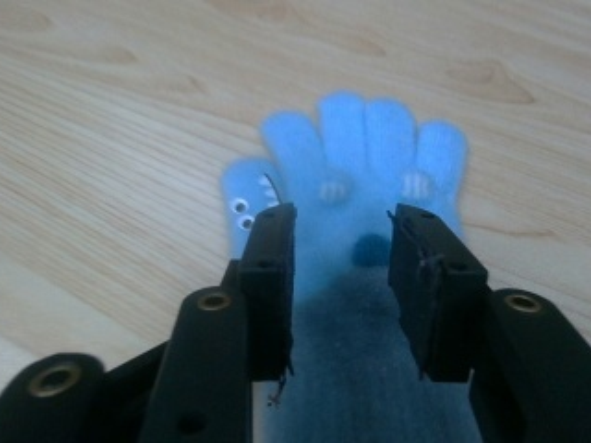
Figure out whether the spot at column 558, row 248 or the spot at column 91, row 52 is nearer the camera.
Going with the spot at column 558, row 248.
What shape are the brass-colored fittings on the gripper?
Round, ring-like
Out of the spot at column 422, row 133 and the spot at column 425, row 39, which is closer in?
The spot at column 422, row 133 is the nearer one.
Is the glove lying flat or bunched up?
It's lying flat on the surface.
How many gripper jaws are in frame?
Two
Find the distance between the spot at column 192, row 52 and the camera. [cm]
Around 18.1 centimetres.
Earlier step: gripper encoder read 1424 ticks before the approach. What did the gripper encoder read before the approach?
1424 ticks
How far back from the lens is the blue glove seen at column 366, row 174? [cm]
13.7 centimetres from the camera.
